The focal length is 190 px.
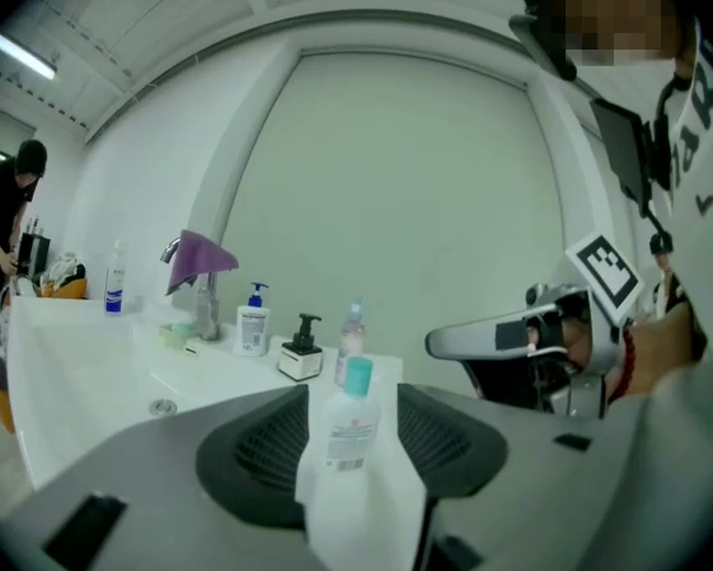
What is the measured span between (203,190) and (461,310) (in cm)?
95.7

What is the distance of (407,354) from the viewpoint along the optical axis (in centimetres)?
55.5

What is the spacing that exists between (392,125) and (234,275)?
0.793m

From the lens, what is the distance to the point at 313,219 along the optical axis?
1.952 feet

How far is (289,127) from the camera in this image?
625mm

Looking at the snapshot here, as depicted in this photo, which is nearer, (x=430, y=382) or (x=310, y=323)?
(x=310, y=323)

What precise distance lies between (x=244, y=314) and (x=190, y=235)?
20.5cm

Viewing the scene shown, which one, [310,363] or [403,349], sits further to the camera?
[403,349]

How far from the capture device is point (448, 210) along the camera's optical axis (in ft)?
1.872

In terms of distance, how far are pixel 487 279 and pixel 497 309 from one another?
10.8cm

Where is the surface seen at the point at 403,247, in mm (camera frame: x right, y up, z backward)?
(144, 118, -573)

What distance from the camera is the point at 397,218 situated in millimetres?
579

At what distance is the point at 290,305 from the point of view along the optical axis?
58.3cm

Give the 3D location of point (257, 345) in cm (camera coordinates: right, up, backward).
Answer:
(-18.5, -11.1, -32.4)

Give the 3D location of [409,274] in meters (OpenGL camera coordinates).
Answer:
(0.162, 0.035, -0.568)

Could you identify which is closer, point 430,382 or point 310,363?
point 310,363

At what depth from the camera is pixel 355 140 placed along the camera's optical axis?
60.3 cm

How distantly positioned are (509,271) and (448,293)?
244 millimetres

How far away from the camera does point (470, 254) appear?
0.559m

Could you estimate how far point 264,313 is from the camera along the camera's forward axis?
1.112 ft

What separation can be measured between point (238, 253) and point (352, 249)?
400 mm
